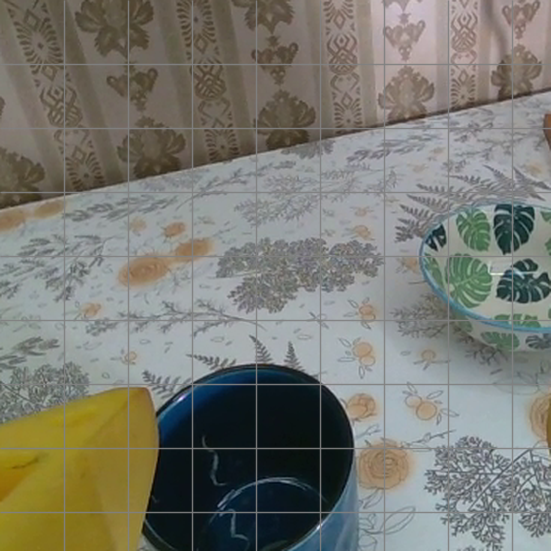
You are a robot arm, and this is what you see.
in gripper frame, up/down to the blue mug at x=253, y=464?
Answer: 0.174 metres down.
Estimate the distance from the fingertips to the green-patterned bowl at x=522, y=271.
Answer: Around 0.344 metres.
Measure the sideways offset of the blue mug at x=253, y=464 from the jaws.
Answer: 0.045 metres to the left.
